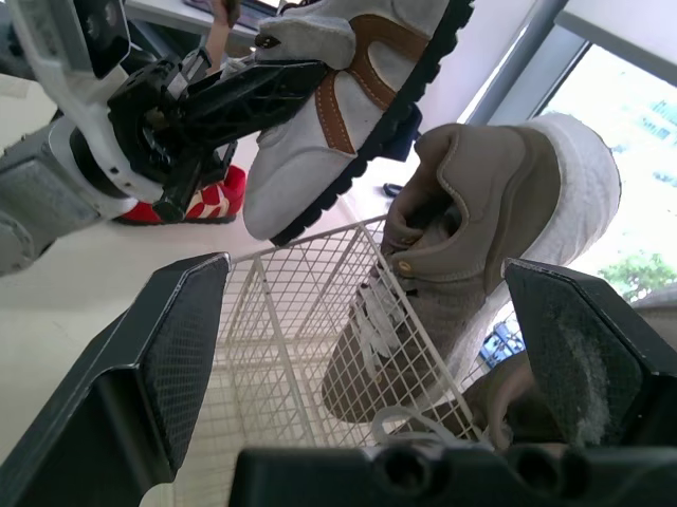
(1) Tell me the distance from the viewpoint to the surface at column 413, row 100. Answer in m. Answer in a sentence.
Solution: The surface at column 413, row 100 sits 0.179 metres from the camera.
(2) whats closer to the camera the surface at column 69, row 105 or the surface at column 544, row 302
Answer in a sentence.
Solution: Between the surface at column 69, row 105 and the surface at column 544, row 302, the lens is nearest to the surface at column 544, row 302.
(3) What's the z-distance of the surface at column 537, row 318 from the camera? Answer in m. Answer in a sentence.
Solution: From where the picture was taken, the surface at column 537, row 318 is about 0.087 metres away.
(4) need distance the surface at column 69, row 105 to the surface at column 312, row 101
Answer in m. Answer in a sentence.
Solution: The direct distance between the surface at column 69, row 105 and the surface at column 312, row 101 works out to 0.103 metres.
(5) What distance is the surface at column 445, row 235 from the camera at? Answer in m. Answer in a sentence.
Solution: From the lens, the surface at column 445, row 235 is about 0.224 metres away.
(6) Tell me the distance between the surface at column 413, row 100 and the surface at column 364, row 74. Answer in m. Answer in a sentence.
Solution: The estimated distance from the surface at column 364, row 74 to the surface at column 413, row 100 is 0.024 metres.
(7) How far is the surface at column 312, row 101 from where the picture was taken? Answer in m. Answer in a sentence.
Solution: The depth at the surface at column 312, row 101 is 0.184 metres.
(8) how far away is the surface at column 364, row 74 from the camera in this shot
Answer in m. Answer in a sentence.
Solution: The distance between the lens and the surface at column 364, row 74 is 0.175 metres.
